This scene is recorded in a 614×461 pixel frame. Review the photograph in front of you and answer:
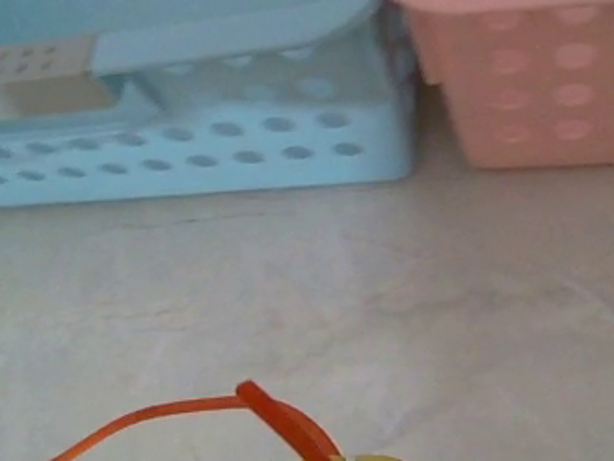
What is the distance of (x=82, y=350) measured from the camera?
227mm

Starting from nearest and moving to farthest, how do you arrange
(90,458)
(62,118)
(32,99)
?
(32,99) < (62,118) < (90,458)

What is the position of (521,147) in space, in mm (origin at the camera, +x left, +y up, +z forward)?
(-57, 22, 191)

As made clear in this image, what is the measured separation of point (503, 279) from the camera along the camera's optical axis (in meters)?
0.19

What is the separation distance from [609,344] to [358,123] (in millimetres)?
84

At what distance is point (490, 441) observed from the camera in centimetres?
17.7

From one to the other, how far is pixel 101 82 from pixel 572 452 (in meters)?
0.14

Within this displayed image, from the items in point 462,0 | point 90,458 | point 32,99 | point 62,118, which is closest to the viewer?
point 462,0

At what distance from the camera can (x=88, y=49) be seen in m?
0.16

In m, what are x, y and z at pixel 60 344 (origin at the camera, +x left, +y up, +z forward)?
(0.076, -0.036, 0.231)

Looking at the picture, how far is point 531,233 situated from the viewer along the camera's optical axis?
0.648 ft

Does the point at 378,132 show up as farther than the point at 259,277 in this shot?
No

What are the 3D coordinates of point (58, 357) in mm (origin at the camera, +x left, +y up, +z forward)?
(76, -39, 229)

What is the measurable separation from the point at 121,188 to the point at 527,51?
0.445 ft

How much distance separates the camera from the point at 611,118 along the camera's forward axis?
174 millimetres

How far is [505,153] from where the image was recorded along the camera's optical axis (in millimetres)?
196

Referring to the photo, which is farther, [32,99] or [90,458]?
[90,458]

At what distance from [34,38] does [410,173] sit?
17.3cm

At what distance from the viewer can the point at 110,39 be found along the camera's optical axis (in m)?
0.16

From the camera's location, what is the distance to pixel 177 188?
0.758 feet

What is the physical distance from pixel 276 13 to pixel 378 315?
0.09 metres

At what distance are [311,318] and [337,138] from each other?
52mm

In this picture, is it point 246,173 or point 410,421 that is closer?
point 410,421
